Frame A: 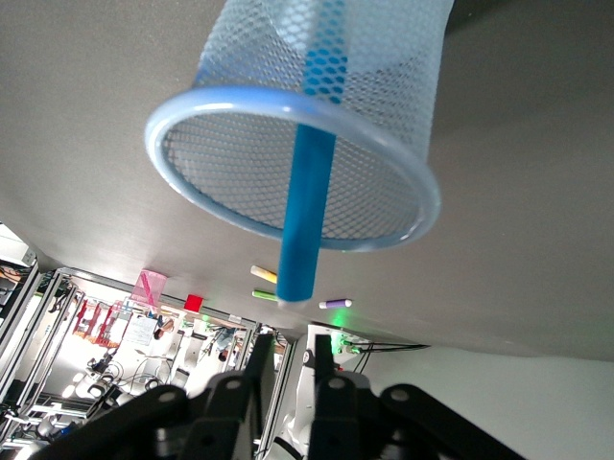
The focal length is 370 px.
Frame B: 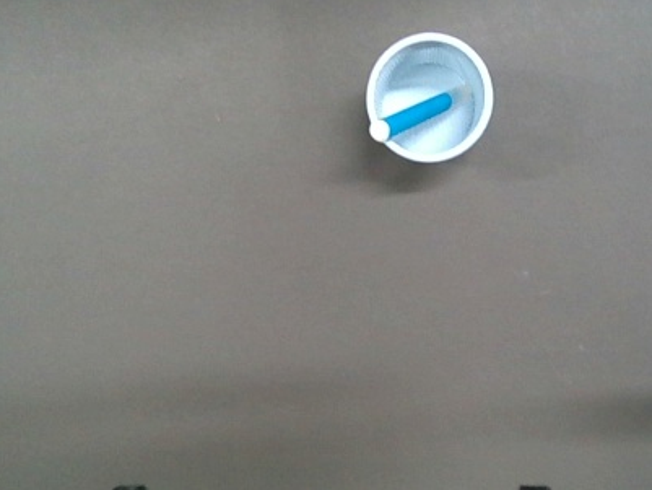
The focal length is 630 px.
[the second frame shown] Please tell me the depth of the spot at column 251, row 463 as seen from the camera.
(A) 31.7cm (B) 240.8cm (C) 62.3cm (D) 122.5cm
(C) 62.3cm
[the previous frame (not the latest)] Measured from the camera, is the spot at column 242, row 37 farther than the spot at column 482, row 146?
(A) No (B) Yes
(A) No
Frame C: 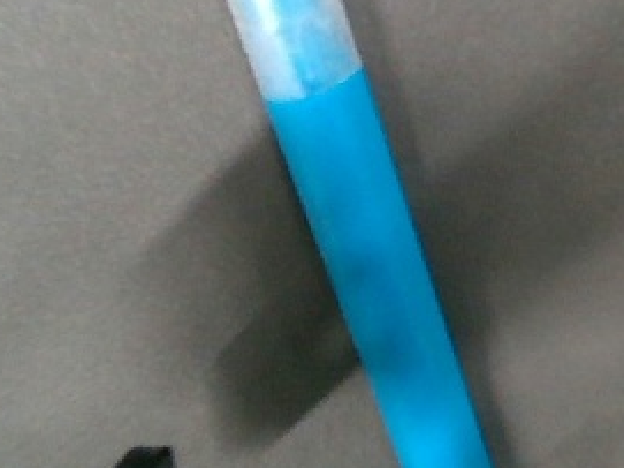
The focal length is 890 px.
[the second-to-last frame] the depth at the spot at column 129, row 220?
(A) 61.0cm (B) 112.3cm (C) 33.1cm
(A) 61.0cm
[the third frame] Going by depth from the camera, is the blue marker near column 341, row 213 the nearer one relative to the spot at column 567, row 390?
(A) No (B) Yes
(B) Yes
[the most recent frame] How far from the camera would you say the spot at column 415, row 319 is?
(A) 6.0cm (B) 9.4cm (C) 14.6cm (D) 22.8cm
(C) 14.6cm
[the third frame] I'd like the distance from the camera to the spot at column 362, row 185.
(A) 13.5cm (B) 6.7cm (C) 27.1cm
(A) 13.5cm
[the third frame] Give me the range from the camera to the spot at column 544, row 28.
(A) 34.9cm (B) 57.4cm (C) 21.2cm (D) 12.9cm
(D) 12.9cm
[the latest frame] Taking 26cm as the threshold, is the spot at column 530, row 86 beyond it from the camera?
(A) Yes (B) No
(B) No
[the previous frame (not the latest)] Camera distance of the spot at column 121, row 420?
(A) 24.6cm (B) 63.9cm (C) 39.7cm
(B) 63.9cm
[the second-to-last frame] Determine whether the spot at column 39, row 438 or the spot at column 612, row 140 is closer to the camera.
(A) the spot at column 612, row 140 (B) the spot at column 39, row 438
(A) the spot at column 612, row 140
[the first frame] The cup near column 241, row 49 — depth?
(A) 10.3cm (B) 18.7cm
(A) 10.3cm
